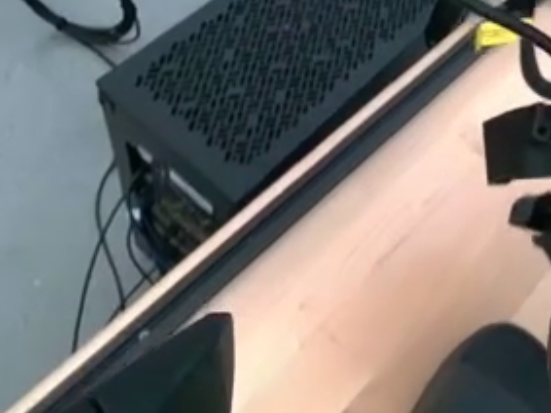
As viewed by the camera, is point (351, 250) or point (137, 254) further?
point (137, 254)

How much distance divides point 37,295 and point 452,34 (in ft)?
3.232

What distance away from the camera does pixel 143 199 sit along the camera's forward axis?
1037 millimetres

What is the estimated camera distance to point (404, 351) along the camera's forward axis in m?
0.420

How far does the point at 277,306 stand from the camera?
0.424 meters

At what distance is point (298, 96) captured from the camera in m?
0.837

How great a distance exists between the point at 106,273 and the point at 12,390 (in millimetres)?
266

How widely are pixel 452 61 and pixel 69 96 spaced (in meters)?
1.112

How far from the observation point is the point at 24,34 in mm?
1510

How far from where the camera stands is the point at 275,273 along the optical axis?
1.425 feet

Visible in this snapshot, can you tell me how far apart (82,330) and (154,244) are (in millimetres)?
250

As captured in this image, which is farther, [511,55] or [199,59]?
[199,59]

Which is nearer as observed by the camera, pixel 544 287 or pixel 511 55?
pixel 544 287

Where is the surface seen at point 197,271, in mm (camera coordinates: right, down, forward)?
(-50, 43, 417)

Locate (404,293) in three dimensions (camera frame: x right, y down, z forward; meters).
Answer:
(0.091, 0.061, 0.439)

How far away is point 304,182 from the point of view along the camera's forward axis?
46.1 cm

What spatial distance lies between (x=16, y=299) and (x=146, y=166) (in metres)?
0.511

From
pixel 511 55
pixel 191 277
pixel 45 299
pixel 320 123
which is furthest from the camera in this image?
pixel 45 299

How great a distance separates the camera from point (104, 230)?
130.9cm

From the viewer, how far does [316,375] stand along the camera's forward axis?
408 millimetres

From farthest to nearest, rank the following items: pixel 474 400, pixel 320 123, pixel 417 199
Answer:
pixel 320 123
pixel 417 199
pixel 474 400

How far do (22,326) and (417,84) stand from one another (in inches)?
38.44

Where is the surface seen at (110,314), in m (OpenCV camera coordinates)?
(-0.316, 0.209, 1.242)
